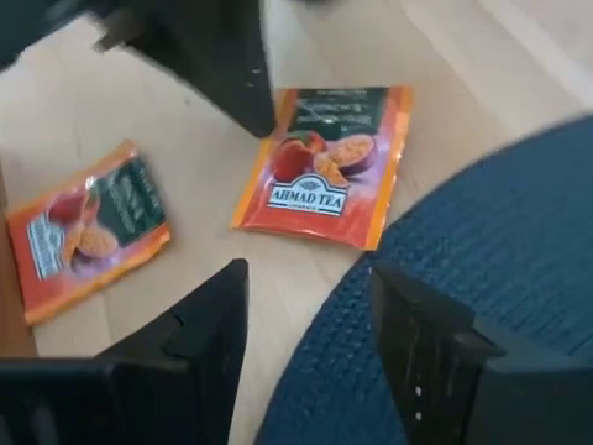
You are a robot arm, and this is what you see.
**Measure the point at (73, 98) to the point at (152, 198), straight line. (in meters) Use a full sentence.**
The 3D distance between the point at (73, 98) and the point at (152, 198) comes to 0.095 m.

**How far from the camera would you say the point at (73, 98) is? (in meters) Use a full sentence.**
From where the picture was taken, the point at (73, 98) is about 0.222 m away.

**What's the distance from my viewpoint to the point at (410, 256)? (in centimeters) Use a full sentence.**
The distance from the camera to the point at (410, 256) is 15.7 cm.

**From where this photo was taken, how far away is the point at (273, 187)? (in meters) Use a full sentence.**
The distance from the camera to the point at (273, 187) is 0.173 m.

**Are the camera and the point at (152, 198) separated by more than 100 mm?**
Yes

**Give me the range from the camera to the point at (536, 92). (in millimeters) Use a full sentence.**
Seen from the camera, the point at (536, 92) lies at a depth of 178 mm.

